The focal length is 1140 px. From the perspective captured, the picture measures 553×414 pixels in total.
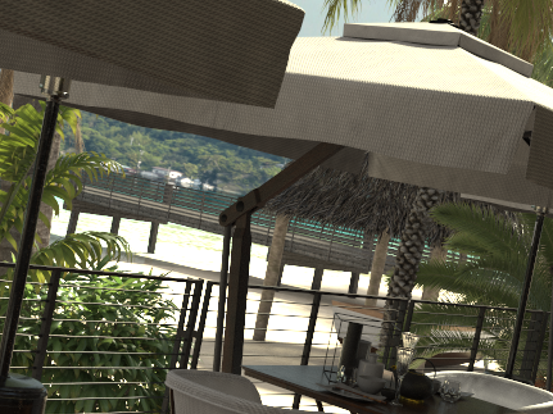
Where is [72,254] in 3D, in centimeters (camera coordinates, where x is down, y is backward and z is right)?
(43, -1040, -182)

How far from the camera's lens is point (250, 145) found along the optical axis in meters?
5.74

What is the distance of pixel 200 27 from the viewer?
2140 mm

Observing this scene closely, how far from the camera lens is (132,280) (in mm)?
11544

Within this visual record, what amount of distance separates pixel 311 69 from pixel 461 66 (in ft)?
1.70

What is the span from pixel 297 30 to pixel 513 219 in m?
22.0

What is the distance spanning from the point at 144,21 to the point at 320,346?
83.1 ft

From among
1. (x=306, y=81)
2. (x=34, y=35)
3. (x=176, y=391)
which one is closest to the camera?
(x=34, y=35)

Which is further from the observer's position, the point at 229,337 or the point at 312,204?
the point at 312,204

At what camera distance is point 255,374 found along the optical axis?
468 centimetres

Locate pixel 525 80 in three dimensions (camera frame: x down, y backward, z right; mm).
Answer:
(-490, -4337, 959)

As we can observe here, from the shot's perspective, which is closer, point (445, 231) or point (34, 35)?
point (34, 35)

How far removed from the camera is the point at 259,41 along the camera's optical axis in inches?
88.8

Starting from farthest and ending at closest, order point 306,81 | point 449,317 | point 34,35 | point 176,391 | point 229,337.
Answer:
1. point 449,317
2. point 229,337
3. point 176,391
4. point 306,81
5. point 34,35

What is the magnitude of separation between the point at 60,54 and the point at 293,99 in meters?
1.00

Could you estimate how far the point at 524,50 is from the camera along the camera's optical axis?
14003 millimetres

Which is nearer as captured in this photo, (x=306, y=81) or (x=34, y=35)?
(x=34, y=35)

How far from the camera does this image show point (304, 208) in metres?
23.9

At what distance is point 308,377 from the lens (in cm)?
473

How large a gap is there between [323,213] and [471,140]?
20.3 m

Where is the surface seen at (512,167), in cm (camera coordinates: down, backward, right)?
(-21, -581, 122)

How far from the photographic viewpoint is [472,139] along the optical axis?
10.5 feet

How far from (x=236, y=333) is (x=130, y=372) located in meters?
5.75
